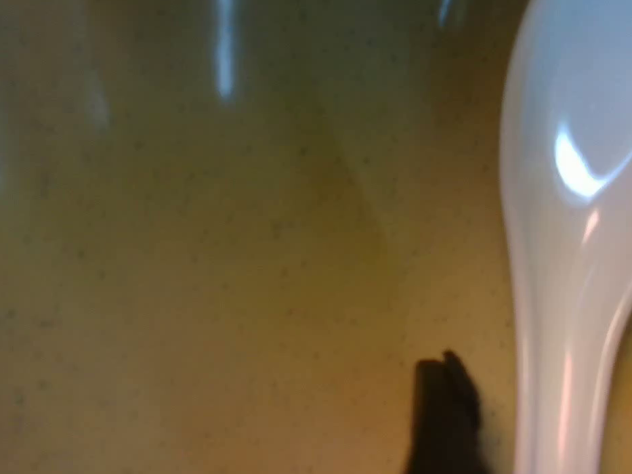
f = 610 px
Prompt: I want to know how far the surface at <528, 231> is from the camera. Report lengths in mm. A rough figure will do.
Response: 153

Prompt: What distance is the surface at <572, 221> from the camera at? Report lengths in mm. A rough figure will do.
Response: 153

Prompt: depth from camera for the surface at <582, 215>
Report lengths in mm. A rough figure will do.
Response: 154

